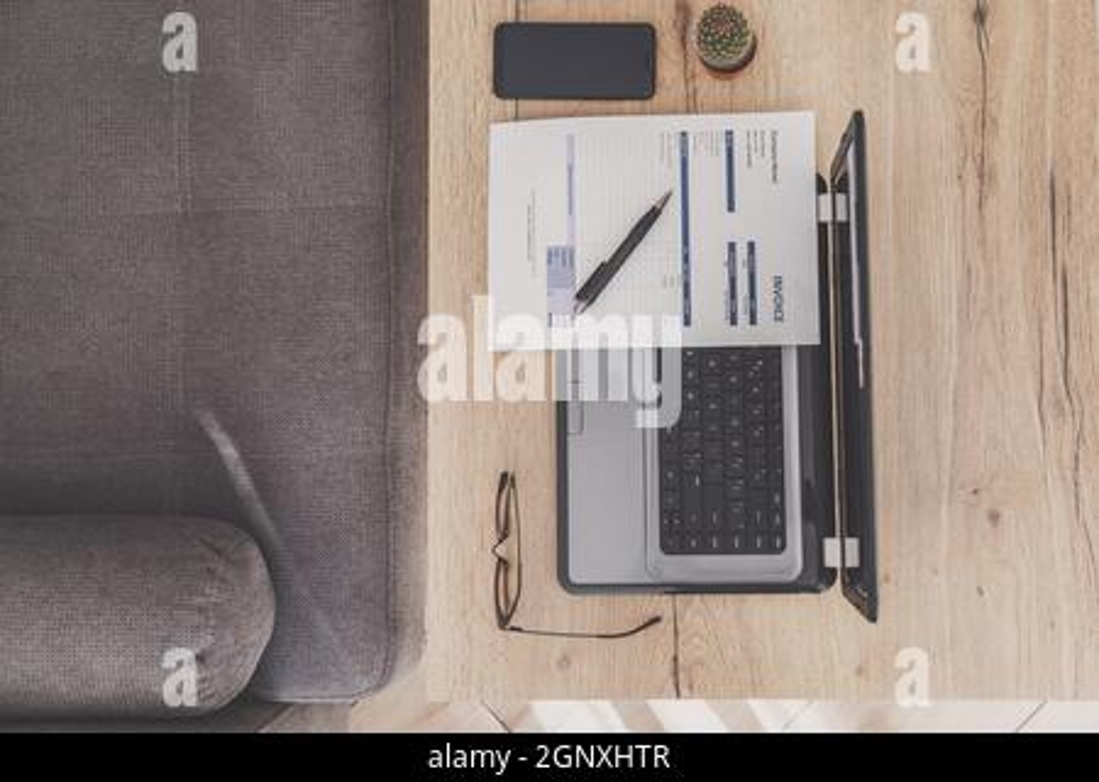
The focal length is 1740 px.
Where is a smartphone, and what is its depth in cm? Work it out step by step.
Pixel: (575, 62)
Edge pixels: (496, 62), (655, 62)
Apparent span = 655 - 496 = 159 px
Actual span ≈ 14.1 cm
Depth = focal length · actual span / apparent span = 1740 · 14.1 / 159 = 154.3 cm
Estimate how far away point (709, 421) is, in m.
1.508
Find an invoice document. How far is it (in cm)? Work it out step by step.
Pixel: (692, 245)
Edge pixels: (489, 223), (816, 230)
Apparent span = √((816 - 489)² + (230 - 223)²) = 327 px
Actual span ≈ 28.8 cm
Depth = focal length · actual span / apparent span = 1740 · 28.8 / 327 = 153.2 cm
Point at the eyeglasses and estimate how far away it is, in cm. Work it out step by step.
Pixel: (516, 570)
Edge pixels: (496, 489), (580, 639)
Apparent span = √((580 - 496)² + (639 - 489)²) = 172 px
Actual span ≈ 15.0 cm
Depth = focal length · actual span / apparent span = 1740 · 15.0 / 172 = 151.7 cm
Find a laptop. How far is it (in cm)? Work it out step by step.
Pixel: (733, 445)
Edge pixels: (606, 592), (865, 133)
Apparent span = √((865 - 606)² + (592 - 133)²) = 527 px
Actual span ≈ 45.7 cm
Depth = focal length · actual span / apparent span = 1740 · 45.7 / 527 = 150.9 cm
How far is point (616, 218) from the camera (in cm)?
153.1
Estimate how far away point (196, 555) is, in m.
1.528
